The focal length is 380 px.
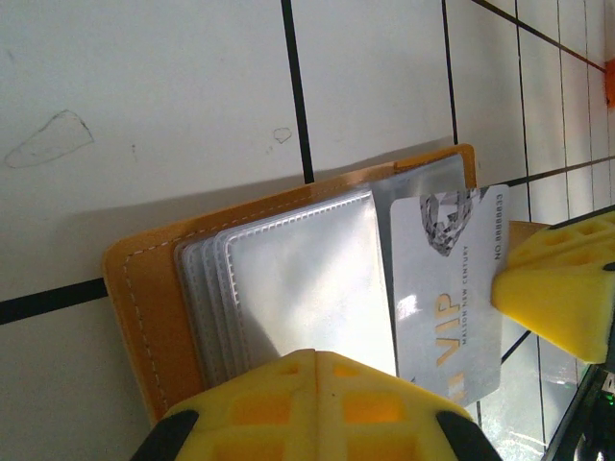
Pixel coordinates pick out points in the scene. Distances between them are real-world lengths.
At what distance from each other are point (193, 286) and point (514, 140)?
227 mm

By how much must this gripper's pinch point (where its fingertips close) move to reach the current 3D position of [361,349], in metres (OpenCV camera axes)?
(0.015, 0.000, 0.018)

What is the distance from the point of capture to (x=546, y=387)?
27.9 cm

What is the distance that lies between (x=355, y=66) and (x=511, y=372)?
0.204 meters

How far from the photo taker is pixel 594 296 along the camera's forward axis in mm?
118

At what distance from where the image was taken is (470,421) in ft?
0.204

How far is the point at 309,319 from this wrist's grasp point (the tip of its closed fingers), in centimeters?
1.3

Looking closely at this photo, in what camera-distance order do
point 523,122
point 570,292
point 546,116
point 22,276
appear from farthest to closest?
point 546,116, point 523,122, point 570,292, point 22,276

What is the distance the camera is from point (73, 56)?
0.073 m

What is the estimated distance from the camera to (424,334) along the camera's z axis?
0.428 ft

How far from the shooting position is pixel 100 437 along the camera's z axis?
7.6cm

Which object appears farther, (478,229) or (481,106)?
(481,106)

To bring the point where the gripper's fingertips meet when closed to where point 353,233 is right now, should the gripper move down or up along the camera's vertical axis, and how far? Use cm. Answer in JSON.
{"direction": "up", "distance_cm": 3.4}

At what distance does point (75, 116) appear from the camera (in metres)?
0.073

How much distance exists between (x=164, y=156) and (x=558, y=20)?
0.356 metres

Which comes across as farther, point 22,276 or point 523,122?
point 523,122

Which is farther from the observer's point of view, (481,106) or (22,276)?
(481,106)

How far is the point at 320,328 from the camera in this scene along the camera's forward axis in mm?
100

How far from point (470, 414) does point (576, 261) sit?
0.101 m

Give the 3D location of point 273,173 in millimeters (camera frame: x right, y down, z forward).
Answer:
(-9, -17, 106)

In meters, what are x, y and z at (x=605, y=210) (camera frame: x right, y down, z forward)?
(0.122, -0.009, 0.153)

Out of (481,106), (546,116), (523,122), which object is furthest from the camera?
(546,116)

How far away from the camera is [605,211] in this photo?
152mm

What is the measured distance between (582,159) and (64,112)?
16.72 inches

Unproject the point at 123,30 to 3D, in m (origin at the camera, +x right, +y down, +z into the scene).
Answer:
(-0.038, -0.043, 0.079)

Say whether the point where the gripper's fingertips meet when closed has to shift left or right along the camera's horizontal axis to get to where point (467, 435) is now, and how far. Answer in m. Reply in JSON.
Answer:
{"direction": "right", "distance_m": 0.023}

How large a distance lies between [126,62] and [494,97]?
0.200 metres
